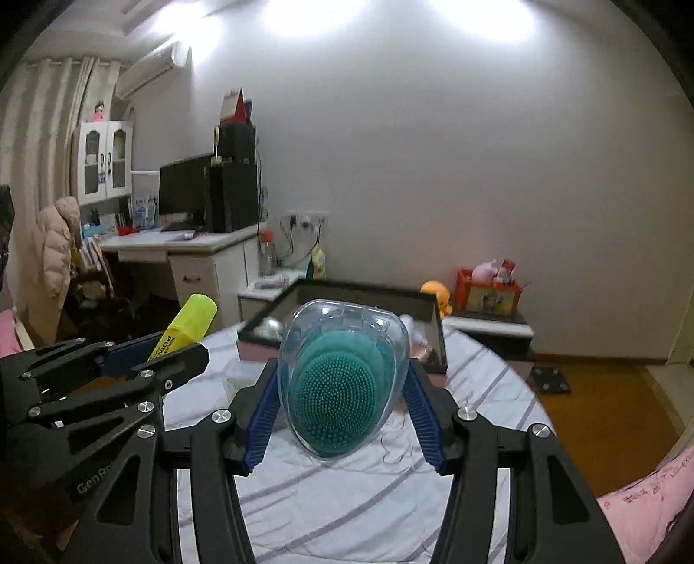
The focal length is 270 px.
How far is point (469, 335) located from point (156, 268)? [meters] 2.4
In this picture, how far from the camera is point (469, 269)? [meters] 1.3
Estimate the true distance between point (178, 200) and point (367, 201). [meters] 1.2
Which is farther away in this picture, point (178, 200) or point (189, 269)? point (178, 200)
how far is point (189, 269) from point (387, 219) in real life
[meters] 1.0
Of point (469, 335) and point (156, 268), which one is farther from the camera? point (156, 268)
